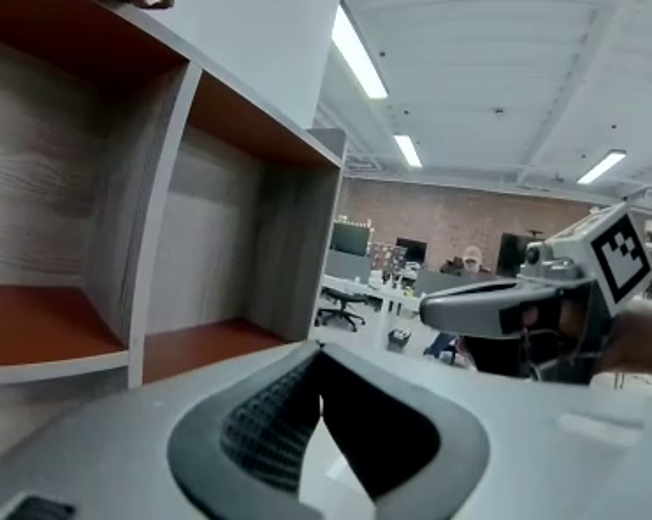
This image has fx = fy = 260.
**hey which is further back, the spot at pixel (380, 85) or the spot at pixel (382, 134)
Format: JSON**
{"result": "spot at pixel (382, 134)"}

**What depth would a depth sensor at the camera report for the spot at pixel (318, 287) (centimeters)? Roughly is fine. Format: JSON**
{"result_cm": 39}

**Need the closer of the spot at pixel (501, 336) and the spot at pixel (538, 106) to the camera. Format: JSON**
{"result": "spot at pixel (501, 336)"}

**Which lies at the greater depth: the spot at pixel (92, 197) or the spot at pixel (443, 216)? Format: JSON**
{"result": "spot at pixel (443, 216)"}

